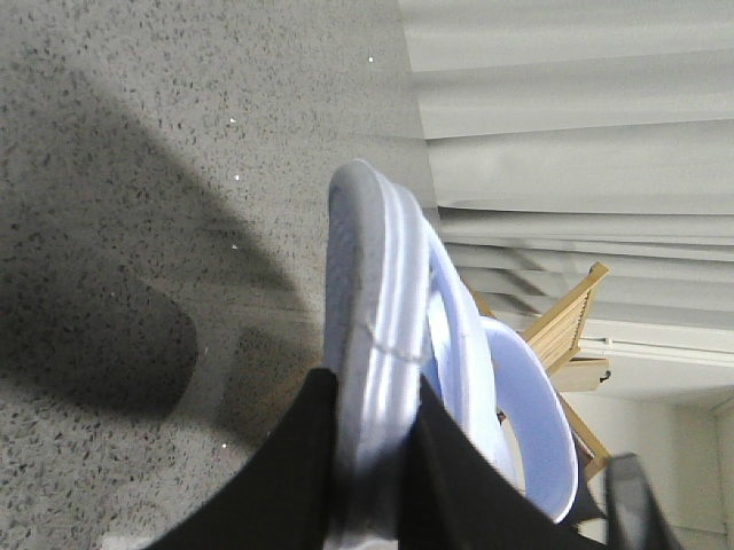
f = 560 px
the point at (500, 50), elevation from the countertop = 3.9 inches
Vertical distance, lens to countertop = 5.6 inches
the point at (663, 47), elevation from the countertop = 10.3 inches
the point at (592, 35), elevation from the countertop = 7.5 inches
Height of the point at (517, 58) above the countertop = 4.6 inches
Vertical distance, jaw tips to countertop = 4.4 inches
